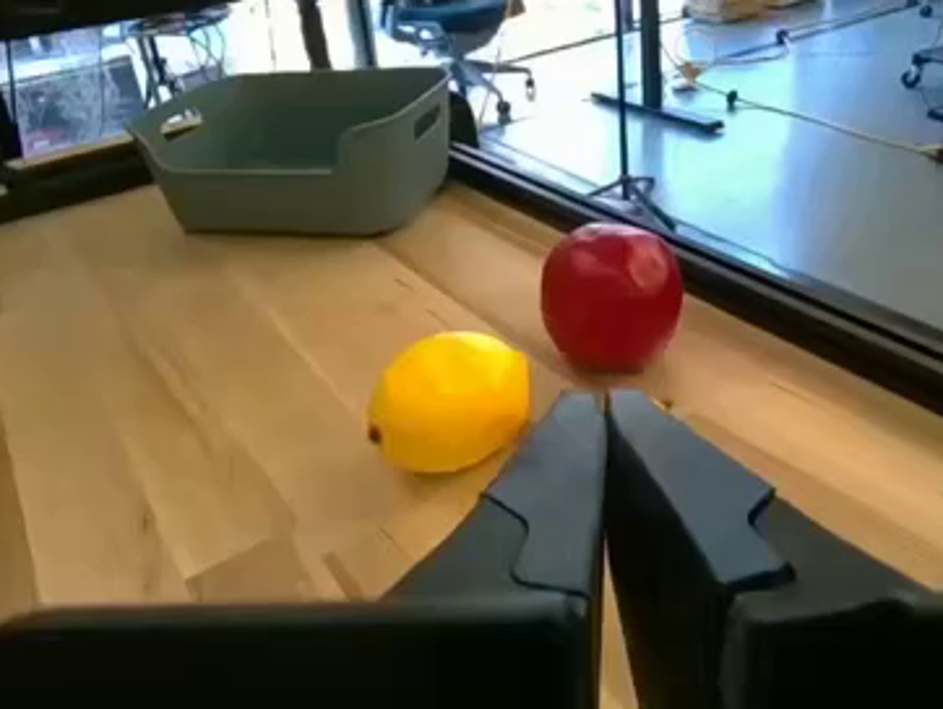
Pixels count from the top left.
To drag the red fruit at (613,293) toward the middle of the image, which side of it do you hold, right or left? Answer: Left
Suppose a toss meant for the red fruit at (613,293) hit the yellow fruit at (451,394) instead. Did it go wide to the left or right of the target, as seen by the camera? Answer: Left
